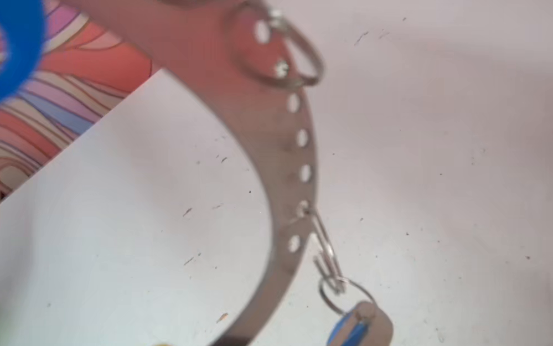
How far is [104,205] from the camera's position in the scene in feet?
1.463

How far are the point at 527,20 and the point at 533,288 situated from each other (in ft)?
0.794

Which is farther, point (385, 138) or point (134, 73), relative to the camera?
point (134, 73)

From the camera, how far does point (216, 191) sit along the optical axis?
0.372 metres

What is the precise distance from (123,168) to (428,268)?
0.386 meters

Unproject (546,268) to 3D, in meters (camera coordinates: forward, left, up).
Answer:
(0.204, -0.153, -0.051)

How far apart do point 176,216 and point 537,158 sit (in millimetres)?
309

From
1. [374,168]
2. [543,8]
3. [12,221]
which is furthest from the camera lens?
[12,221]

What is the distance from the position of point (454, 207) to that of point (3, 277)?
49.4 centimetres

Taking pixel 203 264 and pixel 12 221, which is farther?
pixel 12 221

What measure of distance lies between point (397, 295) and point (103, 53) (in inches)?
23.10

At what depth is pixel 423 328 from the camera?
0.213 meters

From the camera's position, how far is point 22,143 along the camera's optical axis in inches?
24.23

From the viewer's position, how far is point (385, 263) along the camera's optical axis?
0.247 metres

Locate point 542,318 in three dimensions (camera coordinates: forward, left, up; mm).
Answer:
(190, -141, -72)

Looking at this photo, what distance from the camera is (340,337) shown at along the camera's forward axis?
4.52 inches

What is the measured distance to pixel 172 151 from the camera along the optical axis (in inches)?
17.81

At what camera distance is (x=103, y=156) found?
524 millimetres

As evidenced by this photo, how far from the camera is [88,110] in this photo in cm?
64.5

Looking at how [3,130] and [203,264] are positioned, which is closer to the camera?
[203,264]

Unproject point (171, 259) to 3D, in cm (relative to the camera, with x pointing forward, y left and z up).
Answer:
(34.2, 9.5, -7.4)

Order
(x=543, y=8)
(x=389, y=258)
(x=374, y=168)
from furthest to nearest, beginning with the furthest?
(x=543, y=8) → (x=374, y=168) → (x=389, y=258)

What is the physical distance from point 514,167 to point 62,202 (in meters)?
0.506
